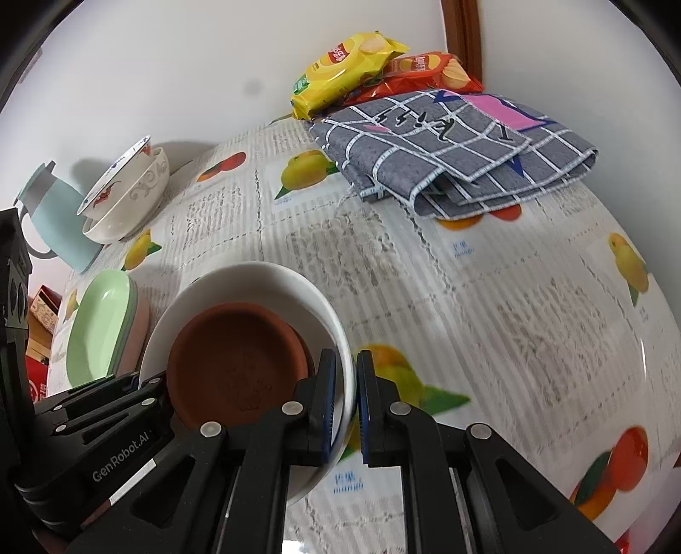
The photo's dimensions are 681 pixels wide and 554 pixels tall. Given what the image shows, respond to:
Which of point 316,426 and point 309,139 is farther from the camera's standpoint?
point 309,139

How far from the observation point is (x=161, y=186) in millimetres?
301

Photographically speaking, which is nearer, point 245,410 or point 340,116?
point 245,410

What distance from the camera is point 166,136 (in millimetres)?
339

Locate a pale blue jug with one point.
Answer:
[55, 217]

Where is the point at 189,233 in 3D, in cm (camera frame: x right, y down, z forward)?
(-18.0, -6.6, 25.7)

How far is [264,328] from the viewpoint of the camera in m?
0.121

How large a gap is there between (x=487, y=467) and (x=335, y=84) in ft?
1.279

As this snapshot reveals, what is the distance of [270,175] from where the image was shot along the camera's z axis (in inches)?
10.70

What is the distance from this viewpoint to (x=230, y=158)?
33.4 centimetres

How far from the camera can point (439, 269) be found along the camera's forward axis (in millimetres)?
172

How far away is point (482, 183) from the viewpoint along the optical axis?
175mm

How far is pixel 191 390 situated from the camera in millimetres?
107

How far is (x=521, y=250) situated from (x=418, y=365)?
0.116m

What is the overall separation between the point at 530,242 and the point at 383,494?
199mm

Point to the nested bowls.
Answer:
[127,195]

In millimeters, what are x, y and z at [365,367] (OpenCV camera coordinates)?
(8, 30, 100)

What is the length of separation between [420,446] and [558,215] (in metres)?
0.228

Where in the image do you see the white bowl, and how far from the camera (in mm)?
[256, 281], 132 mm

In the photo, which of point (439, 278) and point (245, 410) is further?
point (439, 278)
